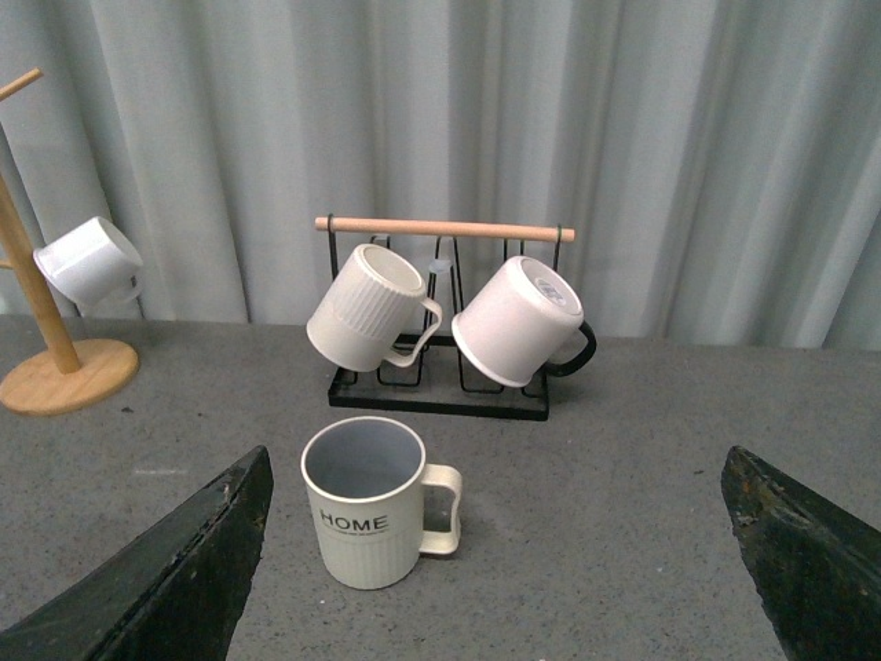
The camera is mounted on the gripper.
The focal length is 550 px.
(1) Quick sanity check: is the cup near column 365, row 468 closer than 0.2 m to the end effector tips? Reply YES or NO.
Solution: NO
